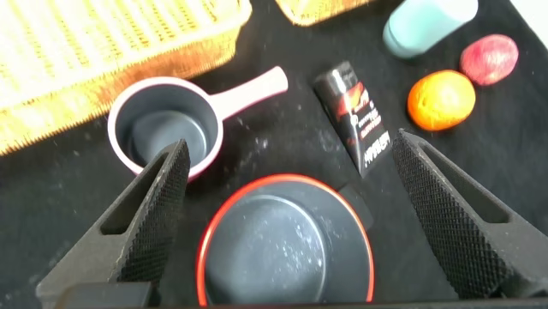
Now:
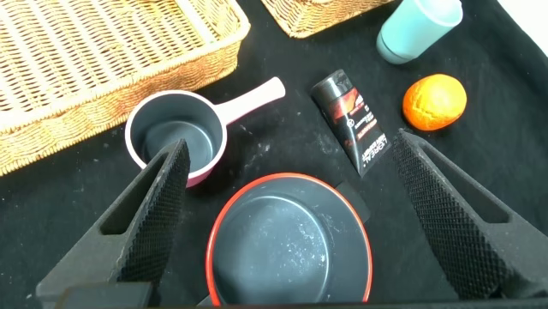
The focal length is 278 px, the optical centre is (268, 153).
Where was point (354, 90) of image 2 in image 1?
[359, 85]
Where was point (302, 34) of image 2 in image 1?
[306, 21]
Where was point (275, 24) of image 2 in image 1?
[277, 8]
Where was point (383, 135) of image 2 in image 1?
[386, 134]
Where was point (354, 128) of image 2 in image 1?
[358, 126]
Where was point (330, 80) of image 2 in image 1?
[334, 73]
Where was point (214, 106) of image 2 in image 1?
[209, 98]
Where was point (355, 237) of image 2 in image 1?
[357, 244]
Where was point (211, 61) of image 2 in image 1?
[206, 46]
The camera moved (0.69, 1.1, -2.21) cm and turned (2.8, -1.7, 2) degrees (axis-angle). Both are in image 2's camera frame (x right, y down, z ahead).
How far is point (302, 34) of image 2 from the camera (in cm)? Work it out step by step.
Same point in image 1: (306, 21)
Lens distortion: small
With the camera's turn undone = (306, 21) rotated by (-2.8, 1.7, -2) degrees = (309, 35)
Parallax in x = 309 - 302 = 7 px, too small to triangulate
Depth by eye ~ 40.1 cm
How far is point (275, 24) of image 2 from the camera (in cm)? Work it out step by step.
Same point in image 1: (277, 8)
Lens distortion: small
With the camera's turn undone = (277, 8) rotated by (-2.8, 1.7, -2) degrees = (280, 24)
Parallax in x = 280 - 275 = 5 px, too small to triangulate
Depth by eye ~ 40.1 cm
